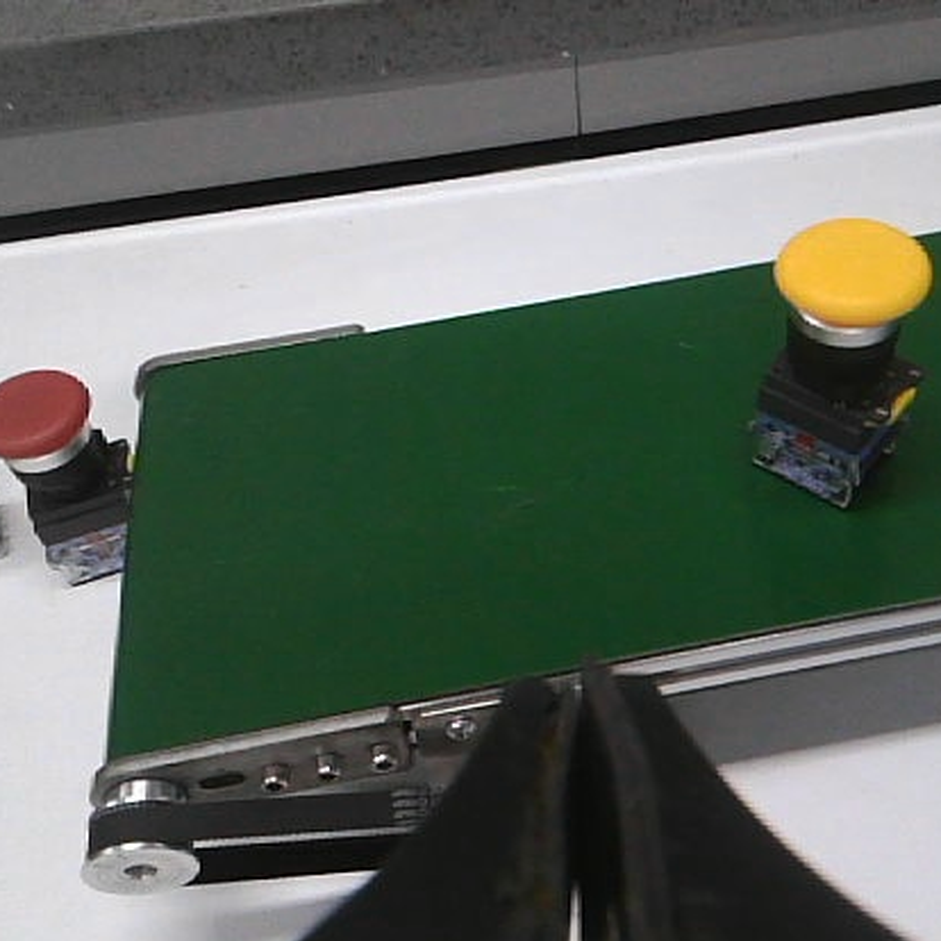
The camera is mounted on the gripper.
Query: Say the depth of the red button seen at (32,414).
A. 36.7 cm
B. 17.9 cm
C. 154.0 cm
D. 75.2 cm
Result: A
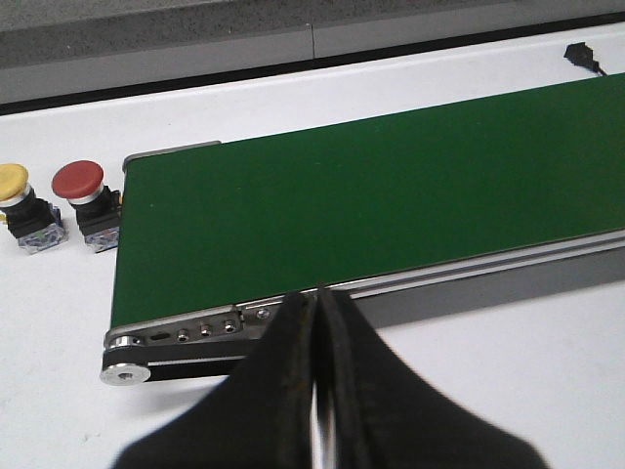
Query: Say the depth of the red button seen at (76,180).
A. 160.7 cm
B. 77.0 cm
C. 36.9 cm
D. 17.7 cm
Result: C
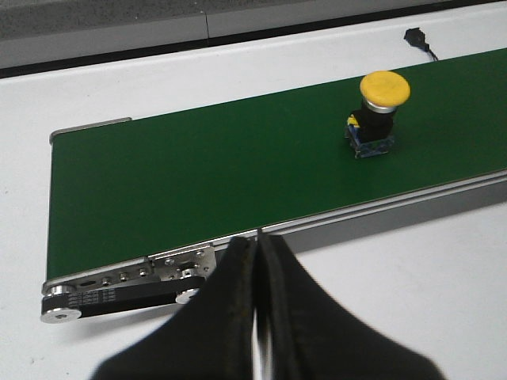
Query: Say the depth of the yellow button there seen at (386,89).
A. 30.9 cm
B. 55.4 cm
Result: A
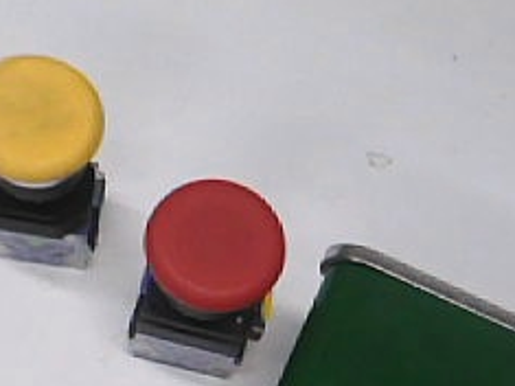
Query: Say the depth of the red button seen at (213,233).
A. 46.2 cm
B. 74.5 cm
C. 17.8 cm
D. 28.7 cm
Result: D
